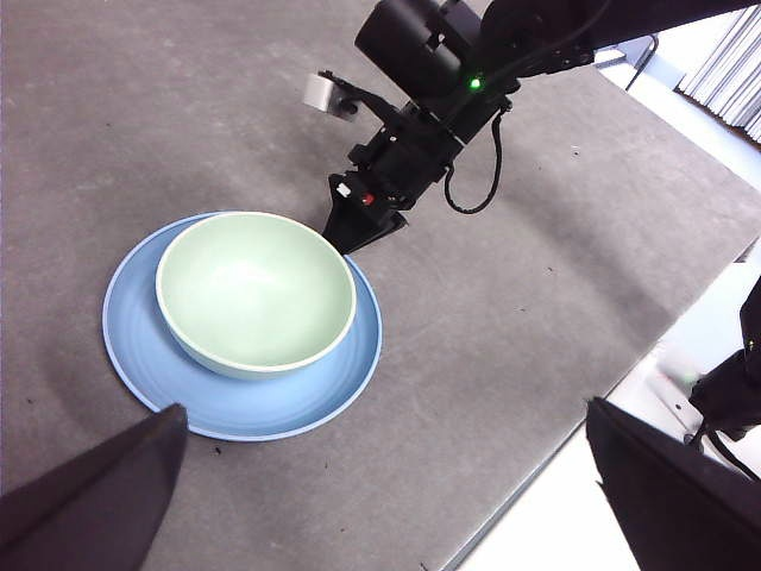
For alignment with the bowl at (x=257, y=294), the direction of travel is left.
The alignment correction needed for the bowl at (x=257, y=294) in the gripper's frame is 4.2 inches left and 3.4 inches down.
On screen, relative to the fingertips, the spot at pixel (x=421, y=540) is lower.
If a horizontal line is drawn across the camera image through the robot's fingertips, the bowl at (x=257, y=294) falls above it.
